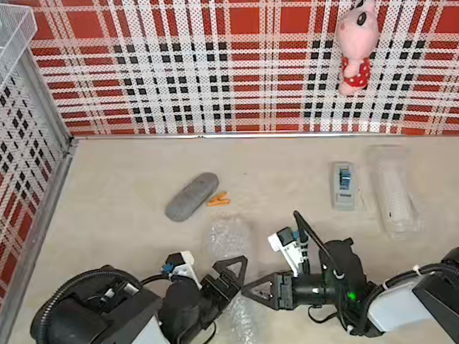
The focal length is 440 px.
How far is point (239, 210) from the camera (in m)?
1.080
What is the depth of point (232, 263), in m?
0.858
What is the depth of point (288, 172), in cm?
116.2
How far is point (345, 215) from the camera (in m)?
1.075
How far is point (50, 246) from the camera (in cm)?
103.1
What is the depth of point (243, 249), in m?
0.928
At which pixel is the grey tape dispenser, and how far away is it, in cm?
(343, 175), 107.1 cm
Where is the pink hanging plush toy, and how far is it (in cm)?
(355, 37), 92.5 cm
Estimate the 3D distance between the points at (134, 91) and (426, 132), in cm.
81.6
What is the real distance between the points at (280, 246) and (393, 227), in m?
0.308
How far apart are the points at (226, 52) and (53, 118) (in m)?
0.498
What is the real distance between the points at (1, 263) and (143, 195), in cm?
34.5
